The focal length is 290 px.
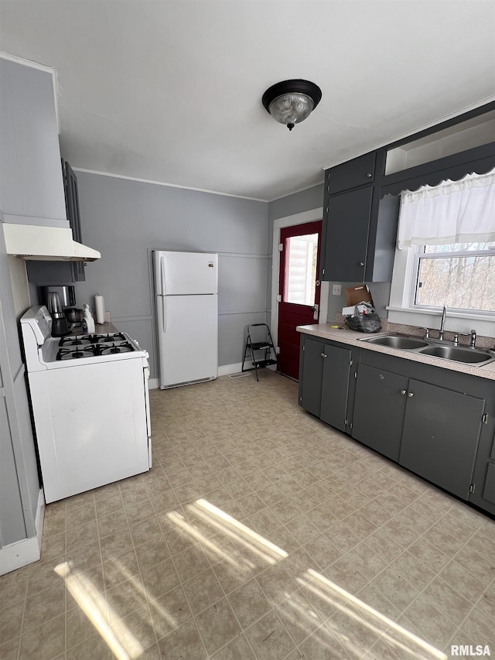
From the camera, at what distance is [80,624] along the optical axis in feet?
4.05

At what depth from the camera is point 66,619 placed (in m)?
1.25

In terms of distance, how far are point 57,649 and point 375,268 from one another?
2973 mm

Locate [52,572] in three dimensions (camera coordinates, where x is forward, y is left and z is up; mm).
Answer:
(1445, 972, -1208)

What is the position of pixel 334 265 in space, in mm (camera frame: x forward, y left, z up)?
(2902, -869, 649)

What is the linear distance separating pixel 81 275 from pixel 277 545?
269 centimetres

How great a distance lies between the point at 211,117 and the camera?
2.03 meters

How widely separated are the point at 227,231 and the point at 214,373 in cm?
197

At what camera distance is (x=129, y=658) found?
1.12 metres

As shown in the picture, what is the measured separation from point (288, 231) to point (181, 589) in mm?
3802

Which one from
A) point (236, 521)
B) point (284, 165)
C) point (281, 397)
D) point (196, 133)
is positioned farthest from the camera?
point (281, 397)

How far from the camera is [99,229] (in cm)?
320

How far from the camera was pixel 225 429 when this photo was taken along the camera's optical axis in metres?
2.81

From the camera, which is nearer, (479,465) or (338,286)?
(479,465)

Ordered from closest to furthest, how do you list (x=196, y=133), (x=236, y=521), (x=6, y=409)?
(x=6, y=409), (x=236, y=521), (x=196, y=133)

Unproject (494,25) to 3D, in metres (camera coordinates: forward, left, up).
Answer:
(1.29, -1.09, 1.34)

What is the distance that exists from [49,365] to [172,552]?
1274 mm

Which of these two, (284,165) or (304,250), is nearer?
(284,165)

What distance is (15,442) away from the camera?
4.63 feet

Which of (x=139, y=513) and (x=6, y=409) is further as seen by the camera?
(x=139, y=513)

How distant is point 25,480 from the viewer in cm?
145

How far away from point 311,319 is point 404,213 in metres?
1.65

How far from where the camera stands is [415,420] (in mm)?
2074
